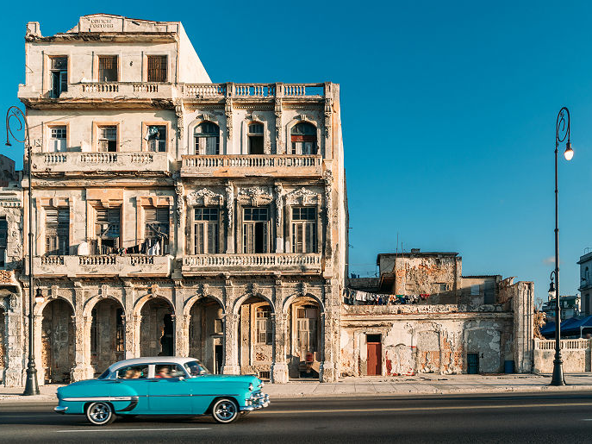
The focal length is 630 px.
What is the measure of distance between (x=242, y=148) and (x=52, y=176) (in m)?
10.1

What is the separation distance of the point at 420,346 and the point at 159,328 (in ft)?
47.5

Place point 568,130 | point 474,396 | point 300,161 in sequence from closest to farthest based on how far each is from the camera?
point 474,396, point 568,130, point 300,161

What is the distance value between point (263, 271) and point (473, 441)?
64.5 ft

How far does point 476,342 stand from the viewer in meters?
34.9

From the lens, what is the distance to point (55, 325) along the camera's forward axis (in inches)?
1321

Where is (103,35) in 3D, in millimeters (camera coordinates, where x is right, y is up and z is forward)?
(-10440, 10112, 33752)

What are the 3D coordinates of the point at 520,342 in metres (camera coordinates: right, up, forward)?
(12.08, -6.48, 33.86)

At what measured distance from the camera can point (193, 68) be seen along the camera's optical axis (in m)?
36.9

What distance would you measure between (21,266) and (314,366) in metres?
16.7

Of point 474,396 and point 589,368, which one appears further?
point 589,368

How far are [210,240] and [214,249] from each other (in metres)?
0.56

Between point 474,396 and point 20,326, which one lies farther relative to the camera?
point 20,326

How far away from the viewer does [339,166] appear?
130 ft

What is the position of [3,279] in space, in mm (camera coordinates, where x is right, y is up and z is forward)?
(-14964, -2957, 31718)

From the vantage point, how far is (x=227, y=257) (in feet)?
105

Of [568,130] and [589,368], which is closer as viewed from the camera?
[568,130]

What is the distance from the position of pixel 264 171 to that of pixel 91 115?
33.5 feet

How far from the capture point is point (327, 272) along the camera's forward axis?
32.0 m

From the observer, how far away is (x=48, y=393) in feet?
88.1

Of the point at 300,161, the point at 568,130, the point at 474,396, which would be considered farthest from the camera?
the point at 300,161

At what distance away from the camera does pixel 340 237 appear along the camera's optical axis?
40.0m

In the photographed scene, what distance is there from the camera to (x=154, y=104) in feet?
110
